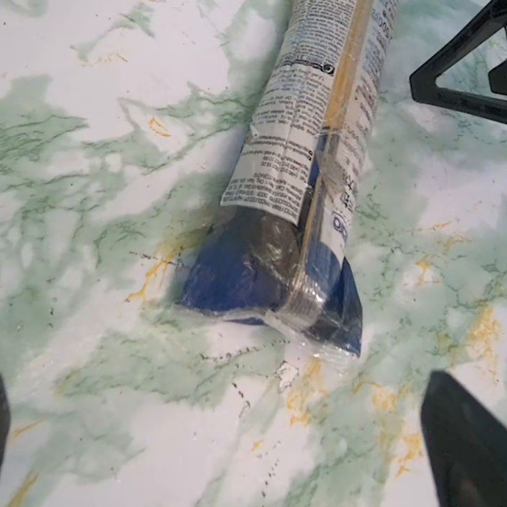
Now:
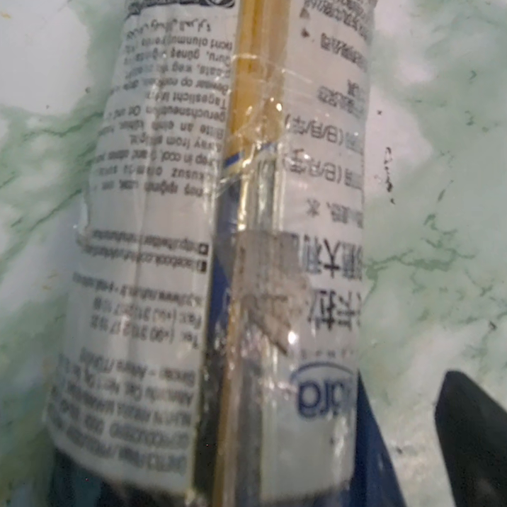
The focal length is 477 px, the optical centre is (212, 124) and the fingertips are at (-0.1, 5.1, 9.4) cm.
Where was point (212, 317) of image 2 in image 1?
[311, 175]
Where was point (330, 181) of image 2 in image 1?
[354, 156]
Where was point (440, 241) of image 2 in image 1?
[372, 206]
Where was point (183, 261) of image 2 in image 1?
[303, 153]
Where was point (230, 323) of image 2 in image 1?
[317, 180]
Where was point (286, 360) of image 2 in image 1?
[332, 205]
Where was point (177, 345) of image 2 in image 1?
[298, 180]
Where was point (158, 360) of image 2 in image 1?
[290, 181]
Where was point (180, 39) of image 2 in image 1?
[311, 79]
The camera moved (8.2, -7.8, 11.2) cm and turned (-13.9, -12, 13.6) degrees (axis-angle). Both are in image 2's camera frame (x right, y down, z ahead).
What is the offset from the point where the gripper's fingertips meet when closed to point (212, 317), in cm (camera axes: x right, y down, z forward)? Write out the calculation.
Match in image 1: (311, 175)
Lens distortion: small
With the camera's turn undone = (311, 175) rotated by (13.9, 12, -13.6) degrees = (419, 19)
Shift in y = 19 - 317 = -298 px
Pixels from centre = 19 - 124 = -105 px
Depth = (focal length * move down - pixels from centre * move ahead) / shift = (477 * (-7.8) - (-105) * 11.2) / (-298) = (-3720.6 - (-1176)) / (-298) = -2544.6 / (-298) = 8.5 cm
Right of the camera: about 0.0 cm
Down from the camera: about 3.2 cm
Offset = (right, down, depth) - fingertips = (0.0, 3.2, 8.5) - (-0.1, 5.1, 9.4) = (0.1, -1.9, -0.9) cm
Would closing now pinch that exact spot? no
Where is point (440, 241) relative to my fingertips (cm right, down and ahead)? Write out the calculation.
Match in image 1: (372, 206)
Lens distortion: small
With the camera's turn undone = (372, 206) rotated by (13.9, 12, -13.6) degrees = (495, 36)
Shift in y = 36 - 241 = -205 px
Pixels from centre = 36 - 124 = -88 px
Depth = (focal length * move down - pixels from centre * move ahead) / shift = (477 * (-7.8) - (-88) * 11.2) / (-205) = (-3720.6 - (-985.6)) / (-205) = -2735 / (-205) = 13.3 cm
Right of the camera: about 6.3 cm
Down from the camera: about 3.1 cm
Offset = (right, down, depth) - fingertips = (6.3, 3.1, 13.3) - (-0.1, 5.1, 9.4) = (6.4, -2.0, 3.9) cm
Would closing now pinch that exact spot? no
